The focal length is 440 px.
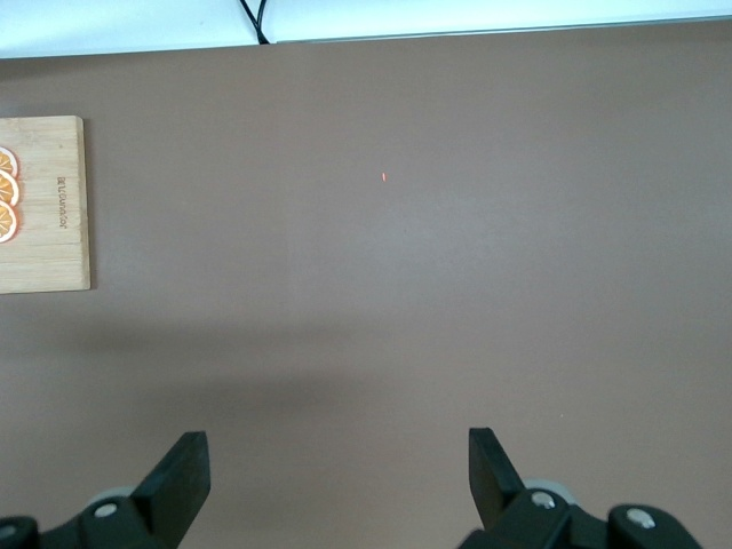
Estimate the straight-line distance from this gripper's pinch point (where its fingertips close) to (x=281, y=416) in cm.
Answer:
48.3

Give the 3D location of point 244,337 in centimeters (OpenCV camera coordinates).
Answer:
(-17.3, 8.5, 61.2)

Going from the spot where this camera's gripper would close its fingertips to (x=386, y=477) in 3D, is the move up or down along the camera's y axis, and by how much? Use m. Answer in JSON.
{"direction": "down", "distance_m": 0.221}

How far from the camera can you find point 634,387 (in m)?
0.612

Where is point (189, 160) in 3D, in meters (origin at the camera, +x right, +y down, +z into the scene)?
(-0.248, -0.160, 0.608)

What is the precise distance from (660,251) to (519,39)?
1.153 feet

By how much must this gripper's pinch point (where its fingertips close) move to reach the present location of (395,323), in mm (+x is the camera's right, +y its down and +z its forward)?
(47, 5, 448)

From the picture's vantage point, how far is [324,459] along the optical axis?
61.5cm

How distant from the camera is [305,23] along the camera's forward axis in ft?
1.982

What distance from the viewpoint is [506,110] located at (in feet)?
1.988

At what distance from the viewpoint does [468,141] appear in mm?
607

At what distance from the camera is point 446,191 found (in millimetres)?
608

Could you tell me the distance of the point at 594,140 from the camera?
60.6 centimetres

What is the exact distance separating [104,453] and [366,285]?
437mm

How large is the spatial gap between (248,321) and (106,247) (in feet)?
0.732

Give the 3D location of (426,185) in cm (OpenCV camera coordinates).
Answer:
(7.8, -12.4, 60.8)

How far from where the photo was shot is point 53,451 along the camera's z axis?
24.24 inches

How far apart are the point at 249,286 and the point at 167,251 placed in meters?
0.125

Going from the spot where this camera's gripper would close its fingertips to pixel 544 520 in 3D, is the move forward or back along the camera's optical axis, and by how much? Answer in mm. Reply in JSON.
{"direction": "back", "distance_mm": 67}

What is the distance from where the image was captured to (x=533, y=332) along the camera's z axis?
61.1 centimetres

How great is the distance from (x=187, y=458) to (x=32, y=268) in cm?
61.7

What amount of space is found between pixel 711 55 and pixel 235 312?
29.35 inches
